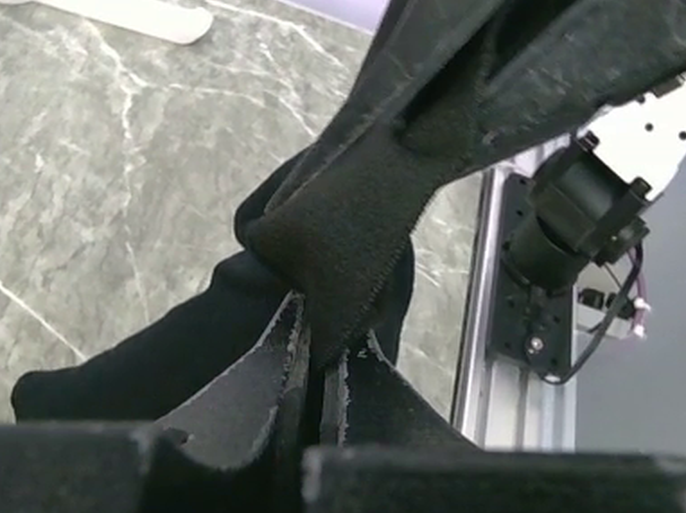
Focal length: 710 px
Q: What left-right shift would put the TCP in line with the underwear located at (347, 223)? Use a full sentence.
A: The lateral shift required before the jaws line up with the underwear located at (347, 223) is 4 mm right.
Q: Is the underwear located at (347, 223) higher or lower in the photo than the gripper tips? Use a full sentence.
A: In the photo, the underwear located at (347, 223) appears higher than the gripper tips.
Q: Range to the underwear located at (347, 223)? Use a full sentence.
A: The picture puts the underwear located at (347, 223) at a depth of 122 mm.
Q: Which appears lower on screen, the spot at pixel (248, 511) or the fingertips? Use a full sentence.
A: In the picture, the spot at pixel (248, 511) appears lower than the fingertips.
